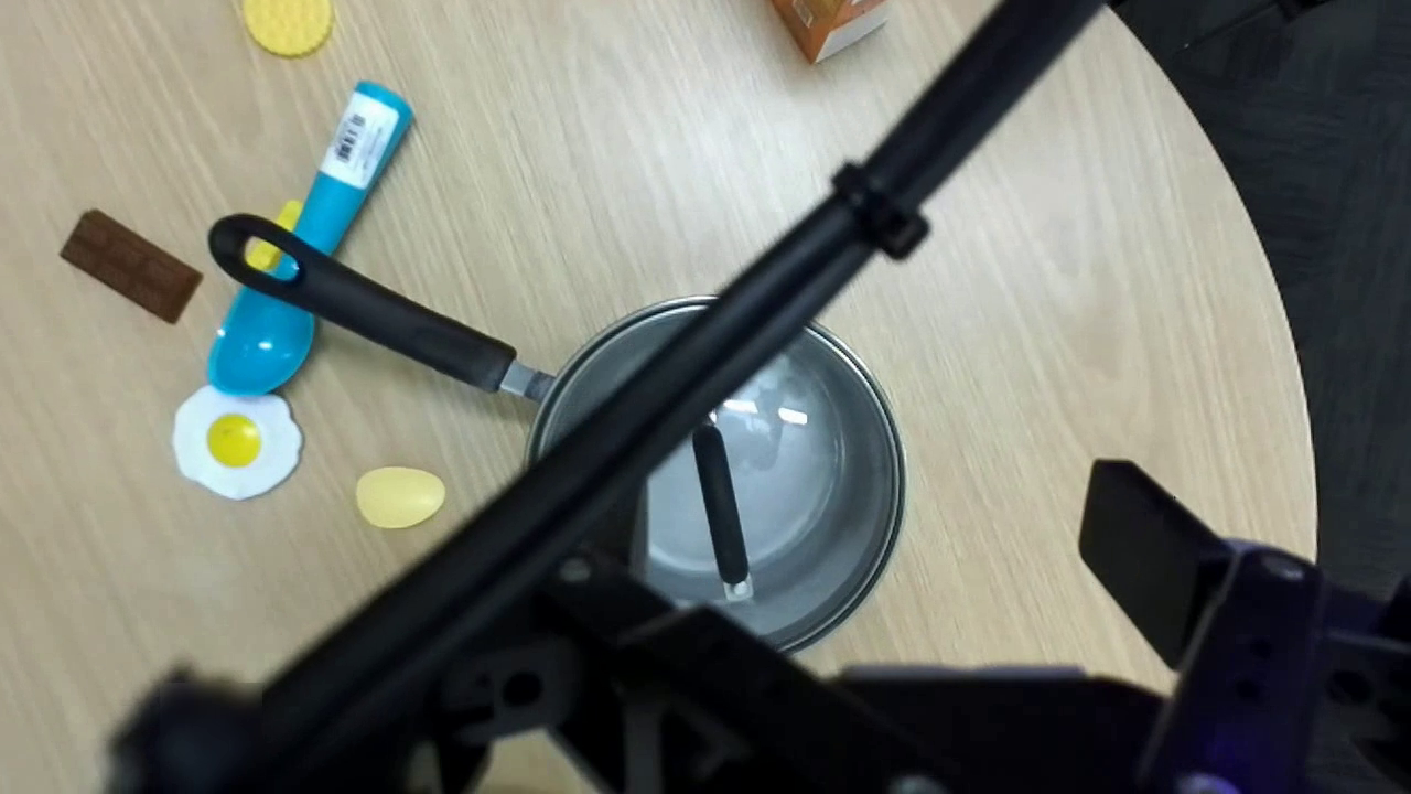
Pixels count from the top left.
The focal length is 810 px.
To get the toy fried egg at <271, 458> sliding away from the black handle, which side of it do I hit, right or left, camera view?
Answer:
Right
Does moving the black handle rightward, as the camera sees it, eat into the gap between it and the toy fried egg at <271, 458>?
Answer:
No
